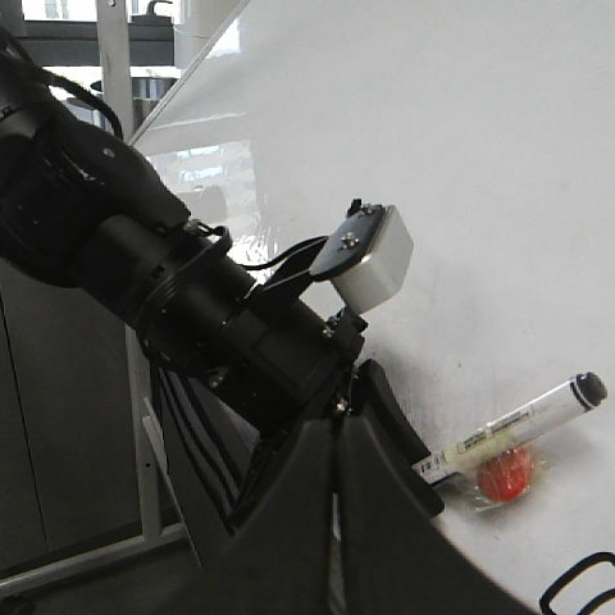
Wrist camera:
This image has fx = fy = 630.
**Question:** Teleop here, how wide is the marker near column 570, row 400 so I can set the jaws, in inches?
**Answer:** 0.6 in

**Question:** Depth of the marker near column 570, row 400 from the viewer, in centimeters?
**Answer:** 27.7 cm

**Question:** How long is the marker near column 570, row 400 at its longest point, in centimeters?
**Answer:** 9.8 cm

